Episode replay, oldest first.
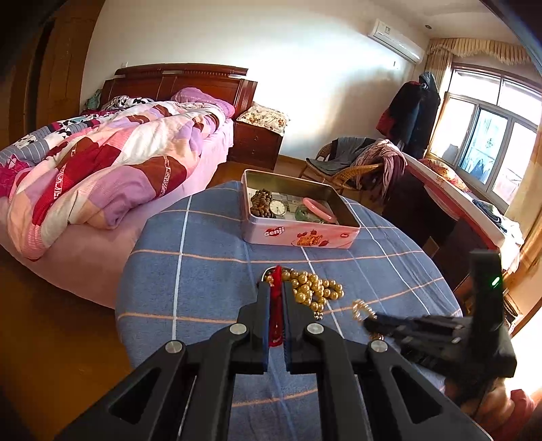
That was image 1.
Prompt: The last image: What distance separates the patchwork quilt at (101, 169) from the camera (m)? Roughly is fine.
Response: 0.42 m

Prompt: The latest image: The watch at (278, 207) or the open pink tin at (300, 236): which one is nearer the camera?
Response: the open pink tin

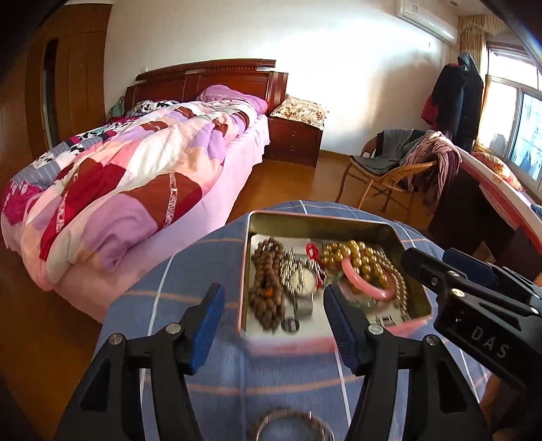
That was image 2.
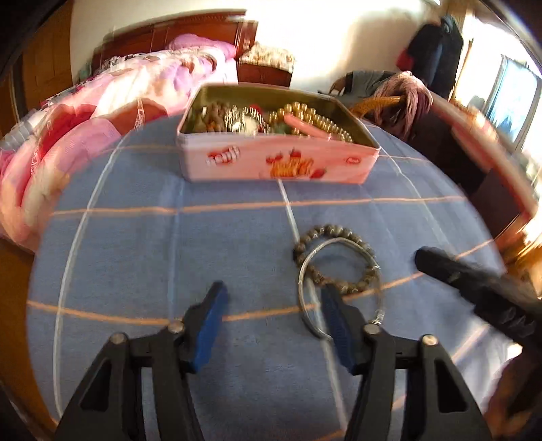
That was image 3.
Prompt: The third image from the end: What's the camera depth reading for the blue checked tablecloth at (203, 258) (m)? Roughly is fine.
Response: 0.25 m

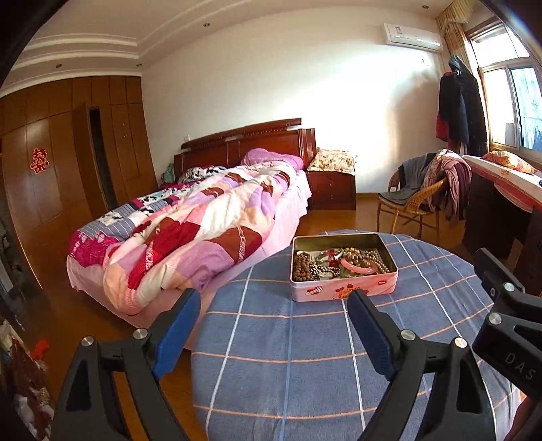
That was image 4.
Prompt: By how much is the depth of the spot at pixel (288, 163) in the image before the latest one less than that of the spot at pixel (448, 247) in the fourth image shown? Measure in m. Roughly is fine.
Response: 1.07 m

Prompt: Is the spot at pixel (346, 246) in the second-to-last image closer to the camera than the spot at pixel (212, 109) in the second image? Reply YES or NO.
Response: YES

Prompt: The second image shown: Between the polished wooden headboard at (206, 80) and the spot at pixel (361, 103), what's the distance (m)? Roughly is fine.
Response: 1.68 m

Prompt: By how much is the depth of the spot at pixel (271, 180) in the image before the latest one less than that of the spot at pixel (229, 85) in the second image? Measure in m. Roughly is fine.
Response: 1.50 m

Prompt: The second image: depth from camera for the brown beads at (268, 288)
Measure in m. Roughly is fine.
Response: 0.19 m

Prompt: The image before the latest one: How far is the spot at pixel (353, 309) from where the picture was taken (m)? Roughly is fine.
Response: 0.09 m

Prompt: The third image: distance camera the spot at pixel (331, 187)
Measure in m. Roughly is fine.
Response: 0.20 m

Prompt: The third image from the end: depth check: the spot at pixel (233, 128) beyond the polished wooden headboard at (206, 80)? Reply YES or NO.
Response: NO

